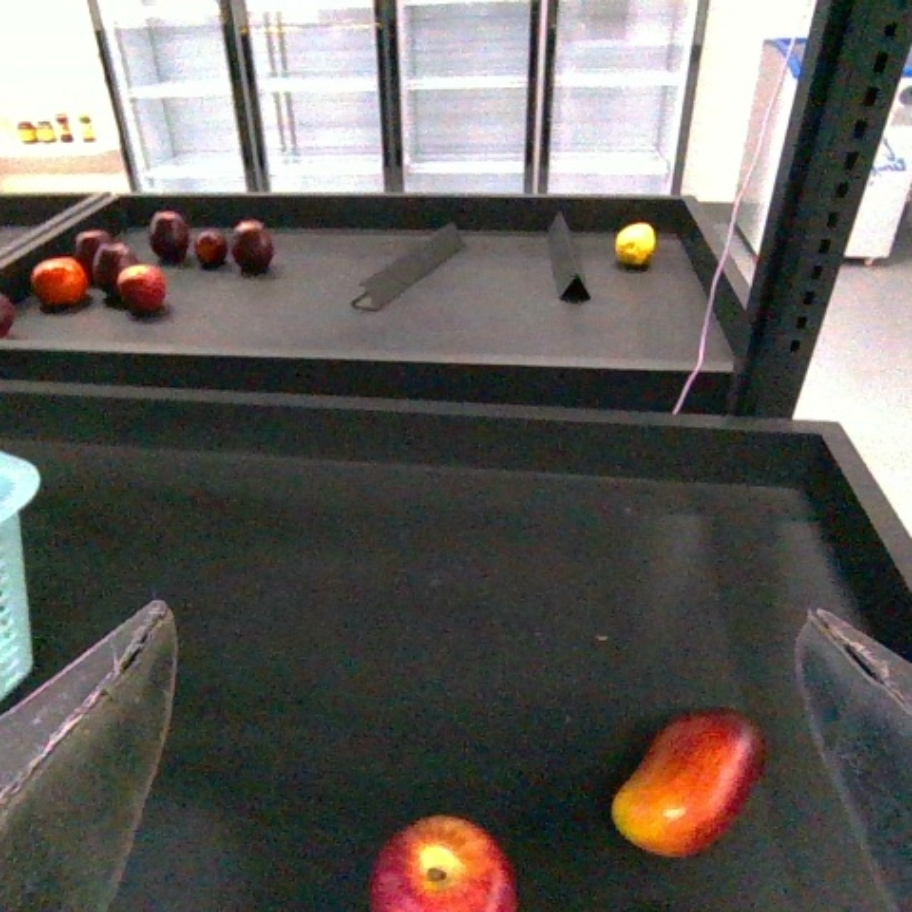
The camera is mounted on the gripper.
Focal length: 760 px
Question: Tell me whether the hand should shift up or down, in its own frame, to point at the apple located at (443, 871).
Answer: The gripper should go down.

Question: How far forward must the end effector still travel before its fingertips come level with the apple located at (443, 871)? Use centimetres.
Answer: Still 16.8 cm.

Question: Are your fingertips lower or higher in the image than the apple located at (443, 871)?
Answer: The fingertips are higher in the image.

